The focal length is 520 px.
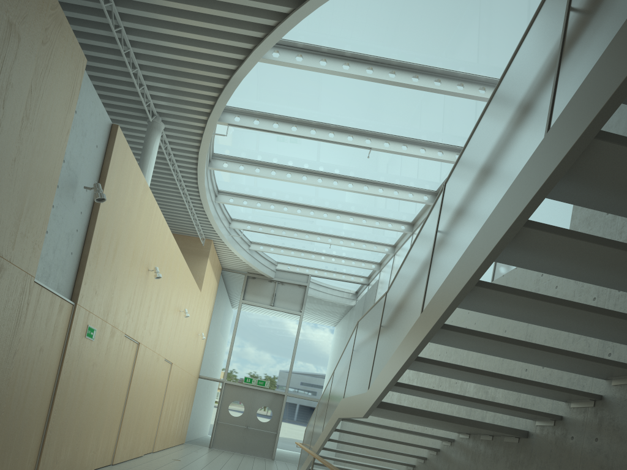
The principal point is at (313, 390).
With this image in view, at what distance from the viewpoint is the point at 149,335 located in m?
9.03

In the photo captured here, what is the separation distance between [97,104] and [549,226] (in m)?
4.91

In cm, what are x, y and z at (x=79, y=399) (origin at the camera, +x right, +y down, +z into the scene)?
(-284, 11, 630)

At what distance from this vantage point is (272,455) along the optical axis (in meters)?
16.4

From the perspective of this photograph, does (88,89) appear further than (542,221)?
No

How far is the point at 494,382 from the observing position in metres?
4.08

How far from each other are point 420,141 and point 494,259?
22.1 feet

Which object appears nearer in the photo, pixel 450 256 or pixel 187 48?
pixel 450 256

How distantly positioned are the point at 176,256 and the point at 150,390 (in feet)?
8.49

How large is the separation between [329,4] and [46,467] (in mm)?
6003

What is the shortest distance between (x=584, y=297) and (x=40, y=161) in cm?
471

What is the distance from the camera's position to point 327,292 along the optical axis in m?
16.9

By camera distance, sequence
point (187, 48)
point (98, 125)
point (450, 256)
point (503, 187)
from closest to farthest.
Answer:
point (503, 187), point (450, 256), point (98, 125), point (187, 48)

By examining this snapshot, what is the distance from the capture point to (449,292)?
3.03 metres

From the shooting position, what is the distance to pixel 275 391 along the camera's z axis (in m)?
16.5

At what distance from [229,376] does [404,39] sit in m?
11.5

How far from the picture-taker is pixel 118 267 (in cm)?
675

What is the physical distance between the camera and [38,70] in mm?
3999

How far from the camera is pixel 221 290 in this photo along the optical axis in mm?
16528

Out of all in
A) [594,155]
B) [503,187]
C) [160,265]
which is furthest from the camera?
[160,265]

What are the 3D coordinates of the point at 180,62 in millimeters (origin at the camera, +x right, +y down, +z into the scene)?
(-1639, -4063, 6430)

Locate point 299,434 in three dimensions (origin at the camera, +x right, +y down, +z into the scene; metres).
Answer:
(-0.46, 1.40, 16.51)
